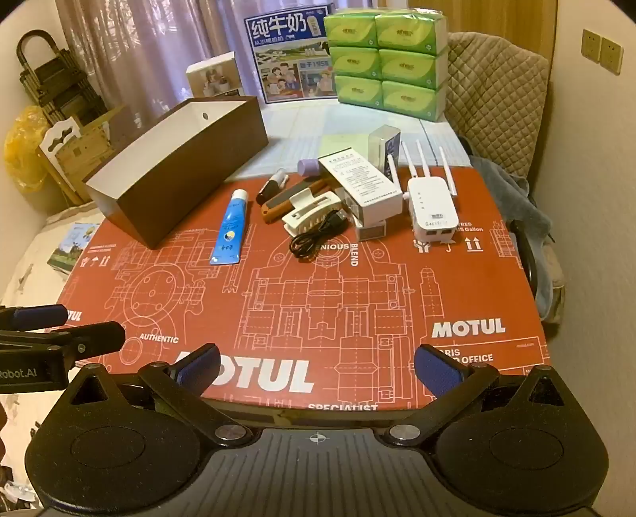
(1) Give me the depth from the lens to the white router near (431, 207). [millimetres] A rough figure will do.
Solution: 361 mm
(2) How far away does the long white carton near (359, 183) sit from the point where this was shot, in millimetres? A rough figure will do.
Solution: 373 mm
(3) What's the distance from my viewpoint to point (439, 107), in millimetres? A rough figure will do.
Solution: 552 mm
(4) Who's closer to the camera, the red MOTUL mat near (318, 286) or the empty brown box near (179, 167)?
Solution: The red MOTUL mat
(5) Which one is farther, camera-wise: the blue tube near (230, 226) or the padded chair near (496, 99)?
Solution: The padded chair
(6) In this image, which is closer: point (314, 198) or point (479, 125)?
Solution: Point (314, 198)
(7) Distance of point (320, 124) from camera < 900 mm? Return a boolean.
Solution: True
